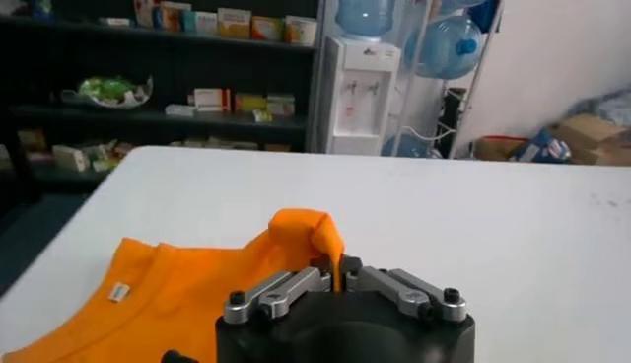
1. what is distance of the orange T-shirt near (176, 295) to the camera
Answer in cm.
Around 31.3 cm.
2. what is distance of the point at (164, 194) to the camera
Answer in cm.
Around 46.7 cm.
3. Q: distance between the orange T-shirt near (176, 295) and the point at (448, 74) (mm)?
Around 1534 mm.
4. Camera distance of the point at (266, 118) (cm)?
Around 162.3 cm.
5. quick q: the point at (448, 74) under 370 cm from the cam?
Yes.
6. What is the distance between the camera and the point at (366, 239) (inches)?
Around 16.9 in.
